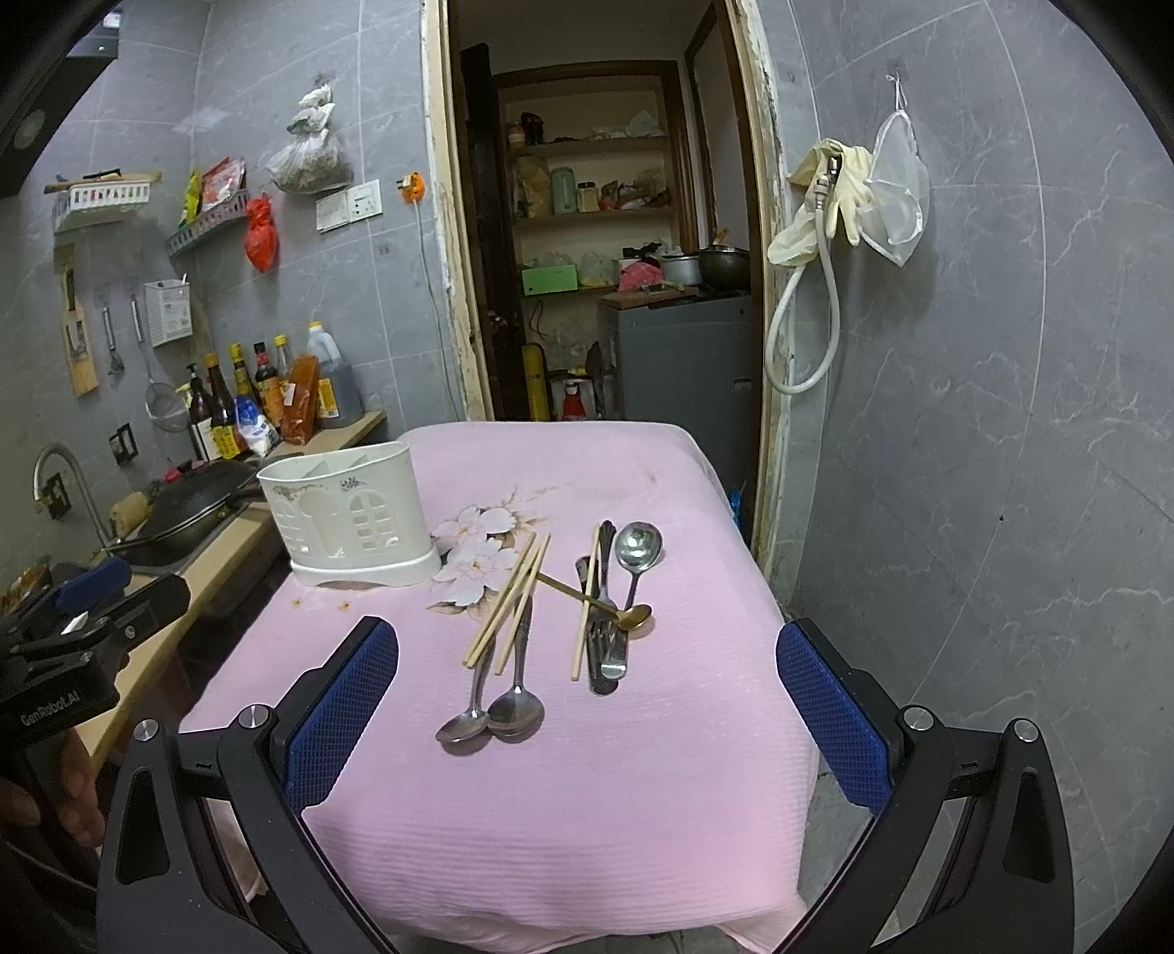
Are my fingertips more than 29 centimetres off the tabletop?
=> No.
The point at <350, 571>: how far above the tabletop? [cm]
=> It's 2.0 centimetres up.
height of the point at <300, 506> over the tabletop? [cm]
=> It's 9.3 centimetres up.
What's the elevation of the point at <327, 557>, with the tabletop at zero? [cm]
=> It's 3.5 centimetres up.
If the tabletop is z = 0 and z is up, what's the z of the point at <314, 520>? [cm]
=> It's 7.7 centimetres up.
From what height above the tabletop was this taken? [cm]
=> It's 26.3 centimetres up.
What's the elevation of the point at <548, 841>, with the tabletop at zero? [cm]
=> It's 0.0 centimetres up.
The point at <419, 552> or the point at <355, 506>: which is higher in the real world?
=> It's the point at <355, 506>.
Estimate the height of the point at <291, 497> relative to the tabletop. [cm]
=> It's 10.3 centimetres up.
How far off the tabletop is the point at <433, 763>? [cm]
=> It's 0.0 centimetres up.
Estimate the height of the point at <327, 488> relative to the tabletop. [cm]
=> Its height is 10.9 centimetres.
